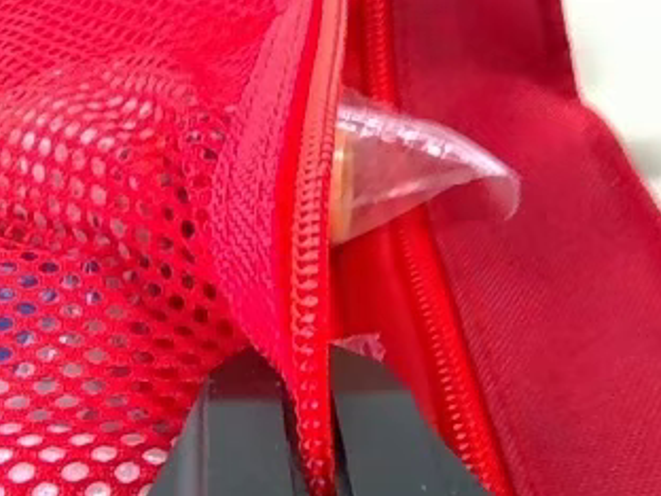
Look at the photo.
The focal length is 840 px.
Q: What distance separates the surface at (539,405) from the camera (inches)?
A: Its depth is about 4.4 in.
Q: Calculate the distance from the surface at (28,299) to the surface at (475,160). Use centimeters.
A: 6.7 cm
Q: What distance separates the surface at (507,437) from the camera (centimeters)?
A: The camera is 10.8 cm from the surface at (507,437).
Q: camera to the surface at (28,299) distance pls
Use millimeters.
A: Estimated at 108 mm.
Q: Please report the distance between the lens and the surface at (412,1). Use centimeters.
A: About 17.1 cm from the camera.
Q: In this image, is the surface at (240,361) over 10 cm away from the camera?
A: No
